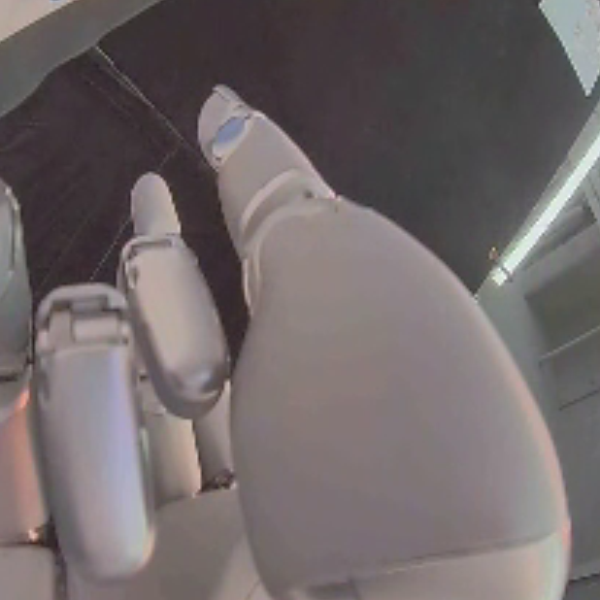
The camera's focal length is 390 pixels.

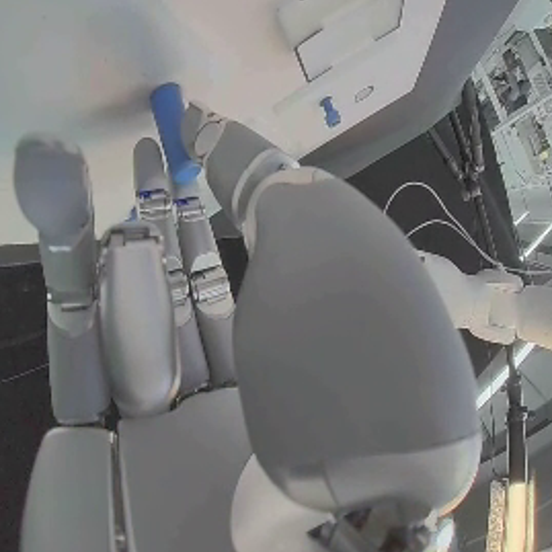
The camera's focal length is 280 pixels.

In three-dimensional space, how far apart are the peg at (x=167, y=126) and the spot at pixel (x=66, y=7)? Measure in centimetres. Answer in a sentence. The distance is about 6.1 centimetres.
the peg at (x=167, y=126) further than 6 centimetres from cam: yes
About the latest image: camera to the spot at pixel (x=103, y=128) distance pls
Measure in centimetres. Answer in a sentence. The spot at pixel (x=103, y=128) sits about 12.8 centimetres away.
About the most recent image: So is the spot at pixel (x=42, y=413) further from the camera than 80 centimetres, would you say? no
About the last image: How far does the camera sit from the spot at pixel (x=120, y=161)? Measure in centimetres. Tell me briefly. Roughly 16.4 centimetres.
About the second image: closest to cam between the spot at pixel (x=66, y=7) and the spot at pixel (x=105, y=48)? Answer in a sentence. The nearer one is the spot at pixel (x=66, y=7).
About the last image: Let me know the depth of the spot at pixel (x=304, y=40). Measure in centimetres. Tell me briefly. 11.2 centimetres from the camera.
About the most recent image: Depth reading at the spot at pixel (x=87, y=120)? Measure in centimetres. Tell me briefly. About 11.5 centimetres from the camera.
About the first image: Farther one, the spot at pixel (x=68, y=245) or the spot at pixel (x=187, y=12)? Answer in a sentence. The spot at pixel (x=187, y=12) is deeper.
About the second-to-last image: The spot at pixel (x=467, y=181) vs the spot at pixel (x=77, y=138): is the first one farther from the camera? yes
